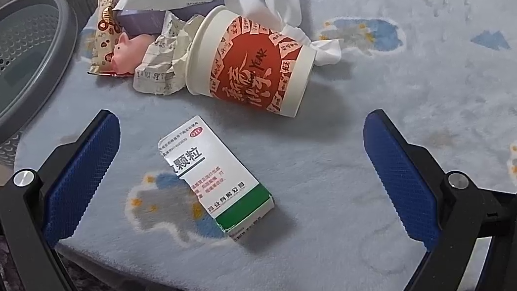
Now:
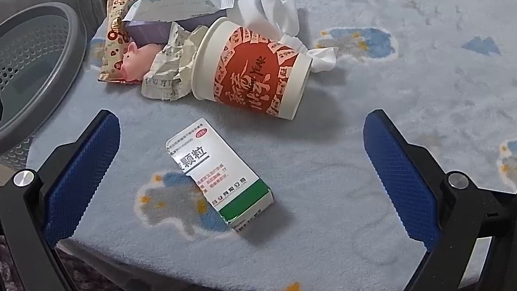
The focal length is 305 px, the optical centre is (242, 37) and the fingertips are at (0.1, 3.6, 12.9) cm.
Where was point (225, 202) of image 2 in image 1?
[222, 208]
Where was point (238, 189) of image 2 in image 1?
[236, 194]
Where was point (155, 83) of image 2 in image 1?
[148, 77]
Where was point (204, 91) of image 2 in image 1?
[200, 85]
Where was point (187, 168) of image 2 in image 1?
[181, 171]
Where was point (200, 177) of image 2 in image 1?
[195, 181]
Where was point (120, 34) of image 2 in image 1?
[111, 24]
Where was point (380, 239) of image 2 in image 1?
[389, 246]
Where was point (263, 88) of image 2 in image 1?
[263, 83]
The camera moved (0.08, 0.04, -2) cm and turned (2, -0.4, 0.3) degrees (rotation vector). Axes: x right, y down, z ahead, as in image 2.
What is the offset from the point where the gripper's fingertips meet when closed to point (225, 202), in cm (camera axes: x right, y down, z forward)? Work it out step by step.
Match in image 1: (222, 208)
Lens distortion: too large to triangulate
Depth ≈ 17.5 cm
Right of the camera ≈ -1.1 cm
Down from the camera ≈ 10.6 cm
Offset = (right, down, depth) - fingertips = (-1.1, 10.6, 17.5) - (0.1, 3.6, 12.9) = (-1.2, 7.0, 4.6) cm
Between the fingers? no
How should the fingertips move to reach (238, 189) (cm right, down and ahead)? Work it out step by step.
Match in image 1: (236, 194)
Lens distortion: large, but it has little effect on this depth
Corrected for the turn = (236, 194) rotated by (-2, 0.4, -0.3) degrees = (239, 208)
Parallax in y = 208 - 189 = 19 px
Pixels from centre = 208 - 37 = 171 px
Depth = (focal length * move down - pixels from centre * move ahead) / parallax = (305 * 0.04 - 171 * (-2)) / 19 = (12.2 - (-342)) / 19 = 354.2 / 19 = 18.6 cm
Right of the camera ≈ -0.2 cm
Down from the camera ≈ 10.2 cm
Offset = (right, down, depth) - fingertips = (-0.2, 10.2, 18.6) - (0.1, 3.6, 12.9) = (-0.3, 6.6, 5.7) cm
Between the fingers? no
